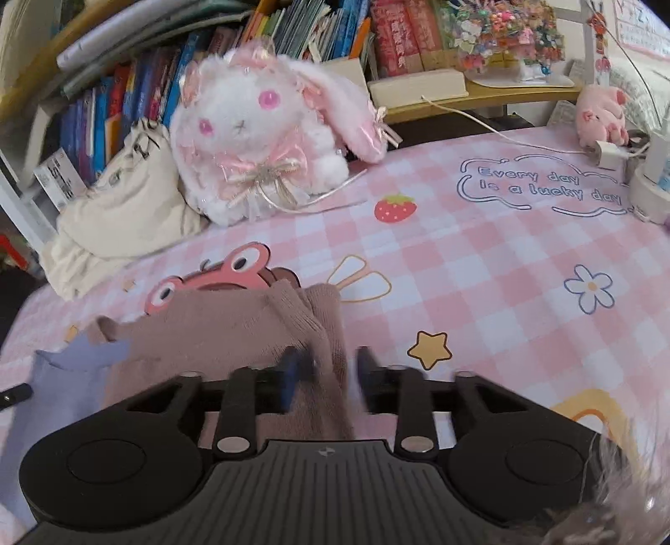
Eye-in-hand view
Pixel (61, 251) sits 36.2 centimetres from the camera.
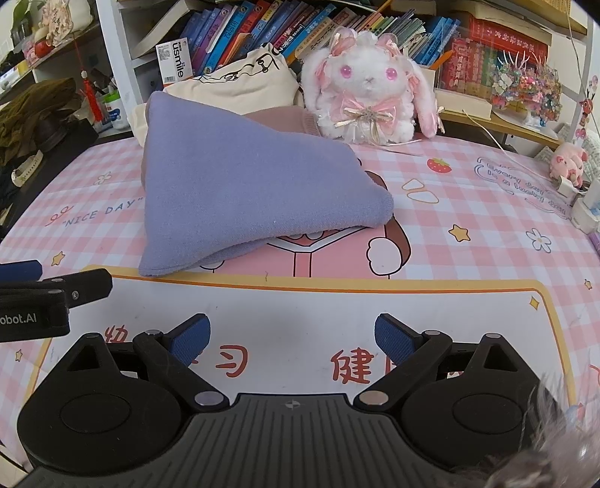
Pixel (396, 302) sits 20.8 centimetres from the camera.
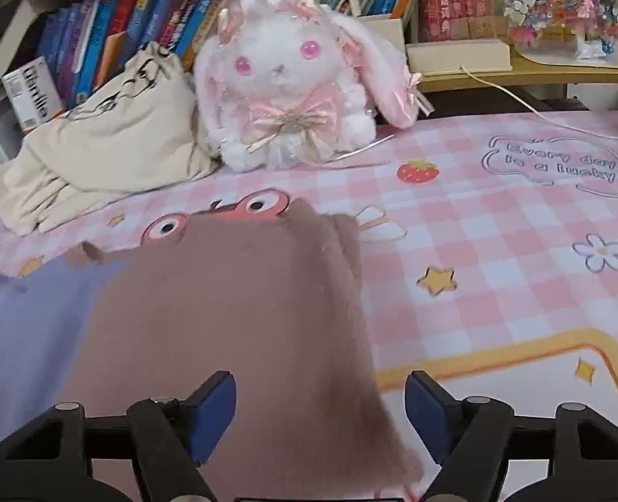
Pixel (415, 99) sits 40.1 centimetres from the camera.
